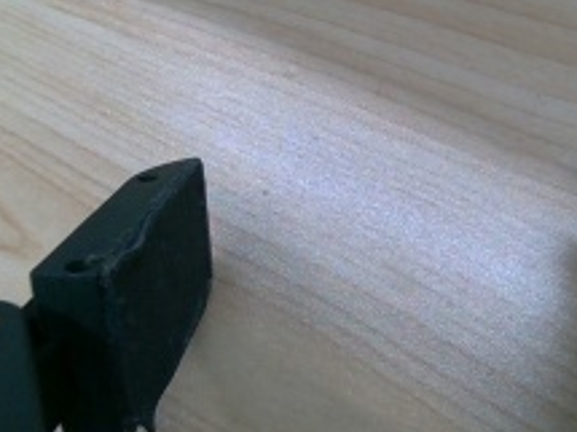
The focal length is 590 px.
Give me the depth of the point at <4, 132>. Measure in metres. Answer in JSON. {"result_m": 0.126}
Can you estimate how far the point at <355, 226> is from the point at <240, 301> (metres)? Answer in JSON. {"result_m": 0.025}
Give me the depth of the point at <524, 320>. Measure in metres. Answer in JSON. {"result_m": 0.098}
